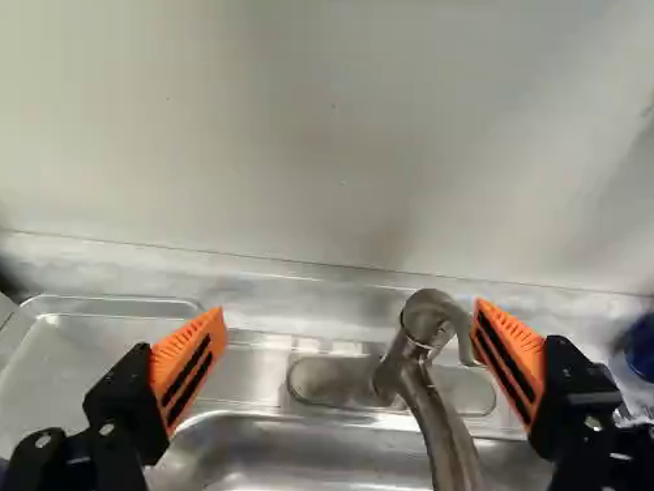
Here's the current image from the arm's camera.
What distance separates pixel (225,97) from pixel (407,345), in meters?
0.259 meters
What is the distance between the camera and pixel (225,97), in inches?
9.9 inches
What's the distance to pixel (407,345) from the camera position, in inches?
11.0 inches
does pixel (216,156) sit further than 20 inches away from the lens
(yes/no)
No
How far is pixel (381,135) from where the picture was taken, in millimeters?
260 millimeters
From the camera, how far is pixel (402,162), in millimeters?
277 millimeters
